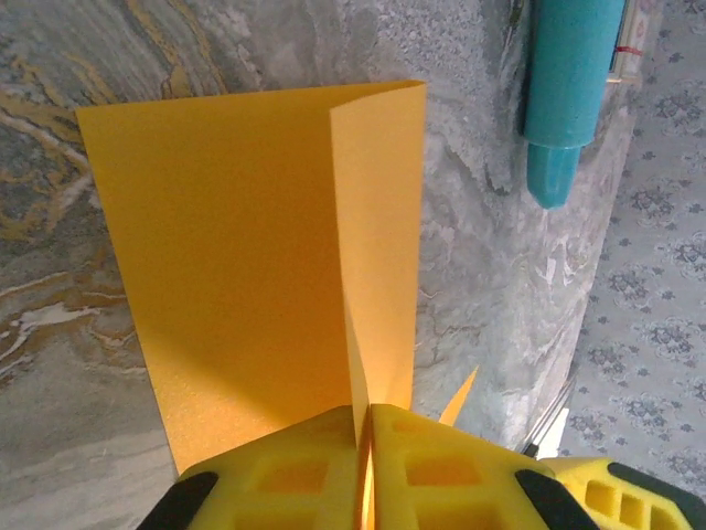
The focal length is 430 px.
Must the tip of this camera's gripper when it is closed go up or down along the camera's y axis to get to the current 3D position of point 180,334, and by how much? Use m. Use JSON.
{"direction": "up", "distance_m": 0.021}

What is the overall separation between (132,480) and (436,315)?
0.135m

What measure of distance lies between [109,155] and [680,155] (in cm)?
63.9

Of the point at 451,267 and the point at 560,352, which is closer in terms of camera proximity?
the point at 451,267

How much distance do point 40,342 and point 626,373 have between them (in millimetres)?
709

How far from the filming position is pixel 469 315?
0.228 meters

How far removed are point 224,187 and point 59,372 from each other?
0.044 metres

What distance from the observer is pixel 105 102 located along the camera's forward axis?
71mm

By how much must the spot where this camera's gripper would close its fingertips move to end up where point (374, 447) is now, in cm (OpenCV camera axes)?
(0.1, -0.5, -2.1)

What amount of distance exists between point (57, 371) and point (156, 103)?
1.97 inches

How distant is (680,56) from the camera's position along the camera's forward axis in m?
0.506

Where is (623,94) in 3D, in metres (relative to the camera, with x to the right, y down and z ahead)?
(0.242, -0.156, 0.391)

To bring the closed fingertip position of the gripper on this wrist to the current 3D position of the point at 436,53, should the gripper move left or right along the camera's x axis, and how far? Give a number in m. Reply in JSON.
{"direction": "right", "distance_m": 0.024}

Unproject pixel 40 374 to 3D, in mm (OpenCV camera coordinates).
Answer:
(-55, 19, 74)

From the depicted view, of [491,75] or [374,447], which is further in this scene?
[491,75]

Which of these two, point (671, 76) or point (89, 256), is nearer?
point (89, 256)

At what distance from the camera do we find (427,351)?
0.199 meters

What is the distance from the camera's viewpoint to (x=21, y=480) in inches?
3.00

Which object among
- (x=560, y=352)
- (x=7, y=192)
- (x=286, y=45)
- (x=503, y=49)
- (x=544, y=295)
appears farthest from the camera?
(x=560, y=352)

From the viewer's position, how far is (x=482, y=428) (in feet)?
1.013

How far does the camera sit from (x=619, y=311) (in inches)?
23.76

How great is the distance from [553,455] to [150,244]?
0.736 meters

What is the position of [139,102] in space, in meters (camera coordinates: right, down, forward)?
(-0.038, -0.029, 0.075)

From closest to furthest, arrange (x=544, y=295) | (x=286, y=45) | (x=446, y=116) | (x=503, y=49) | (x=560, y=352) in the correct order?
(x=286, y=45) < (x=446, y=116) < (x=503, y=49) < (x=544, y=295) < (x=560, y=352)

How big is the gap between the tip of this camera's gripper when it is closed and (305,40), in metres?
0.088

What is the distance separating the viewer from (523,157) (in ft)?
0.758

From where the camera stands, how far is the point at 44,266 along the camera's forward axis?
7.0 centimetres
